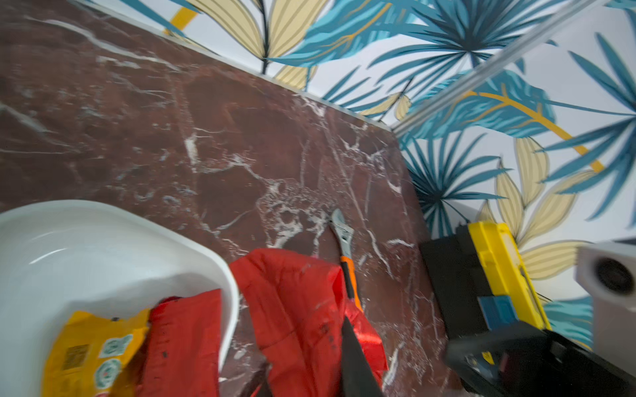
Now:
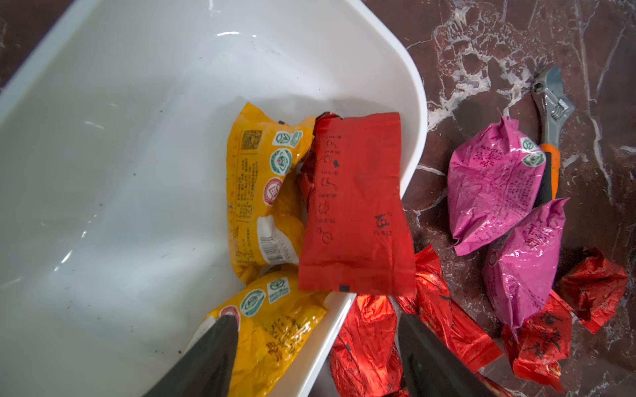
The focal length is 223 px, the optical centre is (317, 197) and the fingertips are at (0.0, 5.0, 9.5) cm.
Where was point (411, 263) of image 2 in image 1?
out of view
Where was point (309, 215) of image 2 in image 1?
out of view
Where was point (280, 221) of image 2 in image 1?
out of view
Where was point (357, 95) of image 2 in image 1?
[194, 271]
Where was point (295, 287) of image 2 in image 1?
out of view
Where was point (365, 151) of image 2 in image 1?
[191, 333]
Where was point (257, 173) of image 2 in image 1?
[78, 392]
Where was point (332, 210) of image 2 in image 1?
out of view
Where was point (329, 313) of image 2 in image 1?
out of view
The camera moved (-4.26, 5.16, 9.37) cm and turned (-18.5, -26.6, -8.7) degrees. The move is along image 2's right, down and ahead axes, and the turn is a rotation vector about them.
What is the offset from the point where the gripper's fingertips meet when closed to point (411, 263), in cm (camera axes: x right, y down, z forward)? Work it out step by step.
In image 1: out of view, so can't triangulate
Depth by eye ~ 10.1 cm
Right of the camera ~ 4.3 cm
Down from the camera ~ 2.8 cm
From the fingertips = (right, down, depth) - fingertips = (4.3, 2.8, 10.1) - (0.0, 5.0, 9.5) = (4.3, -2.2, 0.6) cm
Between the fingers? no
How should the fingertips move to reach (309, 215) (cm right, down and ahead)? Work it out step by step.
In image 1: out of view, so can't triangulate
Depth by eye ~ 12.1 cm
Right of the camera = (x - centre x) * depth / focal length = (309 - 317) * 12.1 / 223 = -0.4 cm
Down from the camera = (y - centre y) * depth / focal length = (215 - 197) * 12.1 / 223 = 1.0 cm
From the fingertips = (right, down, depth) - fingertips = (-0.4, 1.0, 12.1) - (0.0, 5.0, 9.5) = (-0.4, -4.0, 2.6) cm
Between the fingers? no
